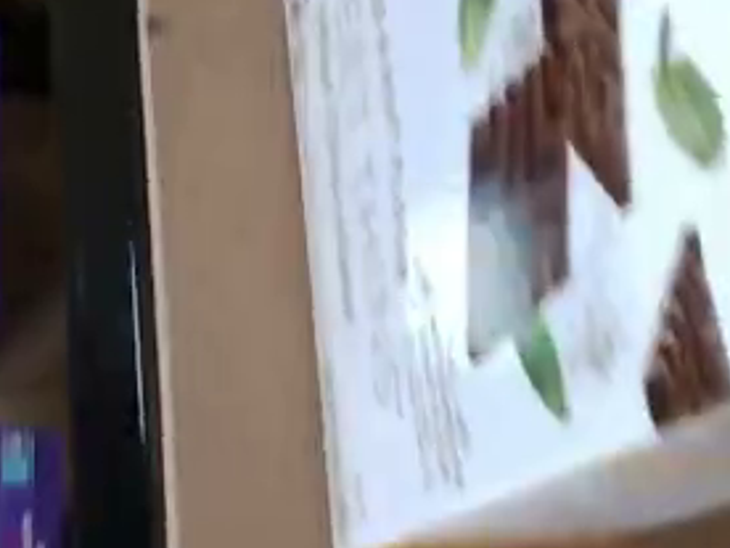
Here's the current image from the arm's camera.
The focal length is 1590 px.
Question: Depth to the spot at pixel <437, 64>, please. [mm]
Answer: 244 mm

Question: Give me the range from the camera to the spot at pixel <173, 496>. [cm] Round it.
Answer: 28 cm

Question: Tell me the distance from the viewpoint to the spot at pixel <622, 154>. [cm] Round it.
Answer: 19 cm

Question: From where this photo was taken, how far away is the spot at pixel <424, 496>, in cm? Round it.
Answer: 25 cm

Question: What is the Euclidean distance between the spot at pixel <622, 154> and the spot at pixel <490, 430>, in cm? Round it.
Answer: 5 cm

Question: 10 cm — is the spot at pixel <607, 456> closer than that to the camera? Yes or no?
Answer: No

